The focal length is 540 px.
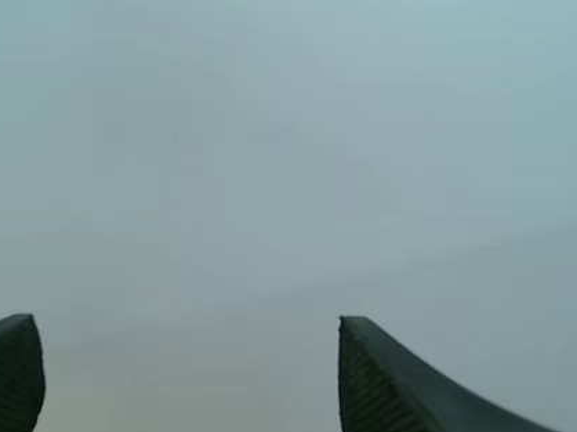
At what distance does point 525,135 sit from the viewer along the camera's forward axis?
32.4 centimetres

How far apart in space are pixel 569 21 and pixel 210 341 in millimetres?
338

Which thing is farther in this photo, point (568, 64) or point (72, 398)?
point (72, 398)

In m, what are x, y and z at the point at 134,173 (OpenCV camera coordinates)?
(-0.110, -0.031, 0.373)

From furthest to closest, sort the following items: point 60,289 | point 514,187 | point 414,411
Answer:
point 60,289 > point 514,187 > point 414,411

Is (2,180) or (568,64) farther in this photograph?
(2,180)

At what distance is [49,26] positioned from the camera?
327mm

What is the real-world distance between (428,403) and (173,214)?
0.328 m

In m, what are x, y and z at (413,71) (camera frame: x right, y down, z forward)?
(0.072, -0.084, 0.312)

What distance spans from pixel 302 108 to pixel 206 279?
15.9cm

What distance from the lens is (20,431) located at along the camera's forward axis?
0.104m

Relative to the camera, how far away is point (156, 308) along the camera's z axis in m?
0.437

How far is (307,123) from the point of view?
13.27 inches

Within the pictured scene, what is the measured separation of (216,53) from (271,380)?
0.909ft

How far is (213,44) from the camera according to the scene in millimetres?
319

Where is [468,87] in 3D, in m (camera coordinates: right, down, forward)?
(0.104, -0.074, 0.313)

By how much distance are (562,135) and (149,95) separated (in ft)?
0.832

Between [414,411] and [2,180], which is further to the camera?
[2,180]

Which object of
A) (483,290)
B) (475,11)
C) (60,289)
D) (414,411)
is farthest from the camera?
(60,289)

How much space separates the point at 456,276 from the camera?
38.0cm

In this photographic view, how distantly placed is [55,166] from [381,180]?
23.3cm

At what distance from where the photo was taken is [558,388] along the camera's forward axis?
1.368ft

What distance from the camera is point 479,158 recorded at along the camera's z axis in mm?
334
